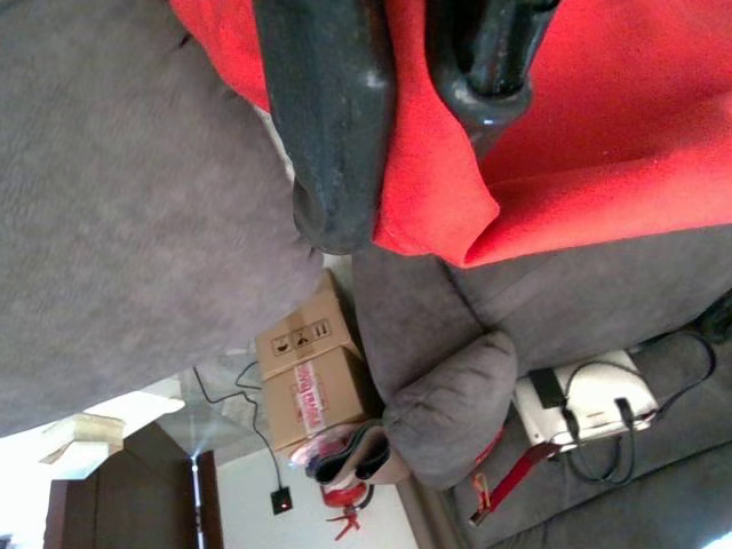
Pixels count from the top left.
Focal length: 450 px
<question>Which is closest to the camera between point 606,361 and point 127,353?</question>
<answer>point 127,353</answer>
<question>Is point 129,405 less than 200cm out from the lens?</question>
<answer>yes</answer>
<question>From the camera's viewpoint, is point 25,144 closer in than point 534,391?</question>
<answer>yes</answer>
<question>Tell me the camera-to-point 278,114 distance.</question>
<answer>6.3cm</answer>
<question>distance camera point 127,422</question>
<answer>87.8cm</answer>
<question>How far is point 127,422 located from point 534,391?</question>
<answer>88.5cm</answer>
